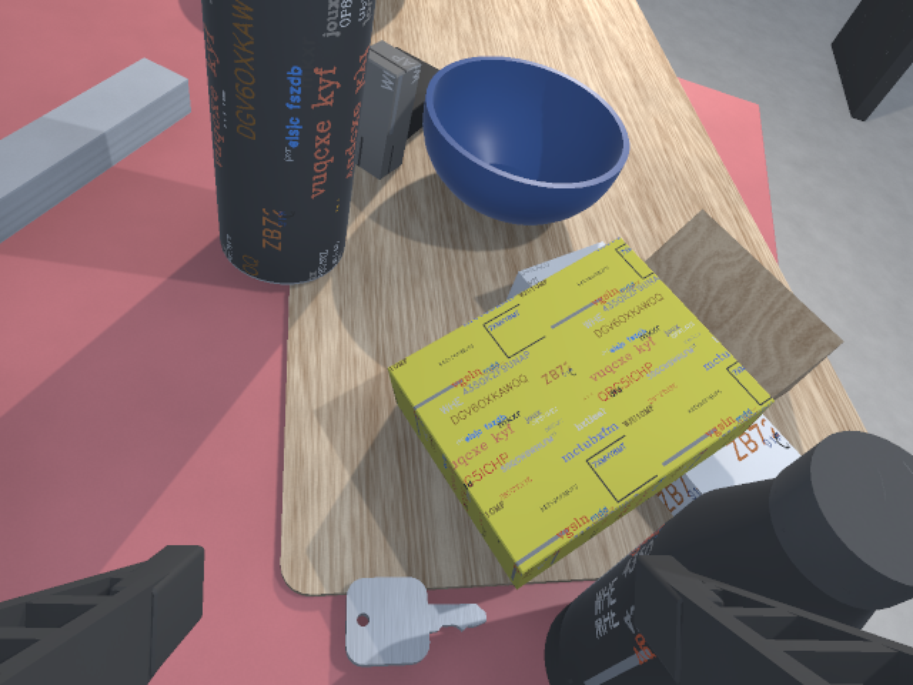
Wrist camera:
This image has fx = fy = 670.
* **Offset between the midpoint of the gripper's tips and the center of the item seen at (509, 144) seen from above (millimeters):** 238 mm
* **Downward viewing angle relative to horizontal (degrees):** 51 degrees
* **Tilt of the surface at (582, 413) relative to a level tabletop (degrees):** 17 degrees
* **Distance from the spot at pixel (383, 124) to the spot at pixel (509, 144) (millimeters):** 81 mm
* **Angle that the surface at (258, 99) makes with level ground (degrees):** 90 degrees
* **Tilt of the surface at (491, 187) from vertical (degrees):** 6 degrees
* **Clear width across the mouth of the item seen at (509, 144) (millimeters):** 93 mm
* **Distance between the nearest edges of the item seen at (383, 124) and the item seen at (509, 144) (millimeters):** 5 mm
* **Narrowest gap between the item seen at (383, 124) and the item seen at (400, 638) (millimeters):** 198 mm
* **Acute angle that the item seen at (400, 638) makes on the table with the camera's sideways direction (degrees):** 5 degrees
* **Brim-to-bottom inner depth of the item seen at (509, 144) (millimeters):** 44 mm
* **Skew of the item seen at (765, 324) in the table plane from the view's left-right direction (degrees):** 56 degrees
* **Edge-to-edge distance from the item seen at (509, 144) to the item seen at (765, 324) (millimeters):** 37 mm
